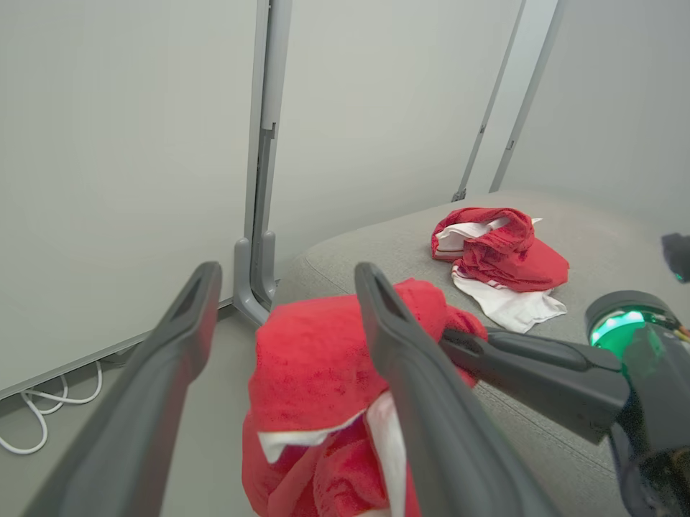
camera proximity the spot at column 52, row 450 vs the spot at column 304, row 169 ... the spot at column 52, row 450
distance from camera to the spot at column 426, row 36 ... 94.0 centimetres
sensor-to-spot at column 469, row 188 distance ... 157.3 centimetres
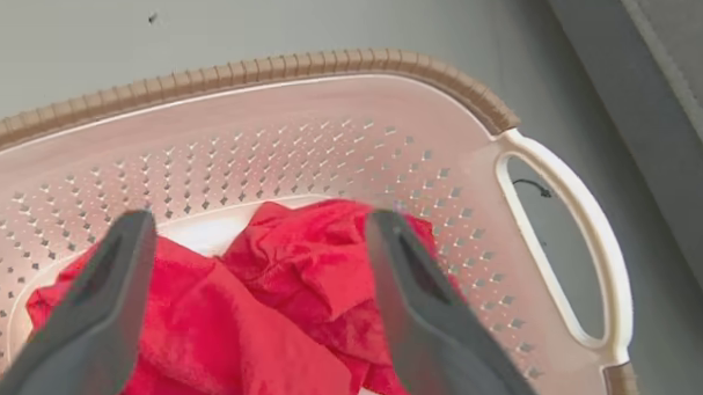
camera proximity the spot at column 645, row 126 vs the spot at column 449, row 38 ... the spot at column 645, row 126
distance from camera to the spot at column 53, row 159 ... 23.2 centimetres
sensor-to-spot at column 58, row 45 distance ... 38.2 centimetres
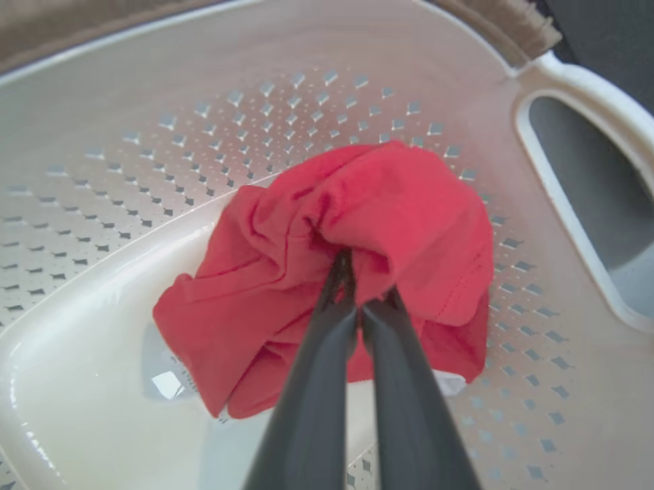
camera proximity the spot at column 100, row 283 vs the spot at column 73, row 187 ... the spot at column 73, row 187
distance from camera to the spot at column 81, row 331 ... 20.0 centimetres
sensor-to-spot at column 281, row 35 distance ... 10.2 centimetres
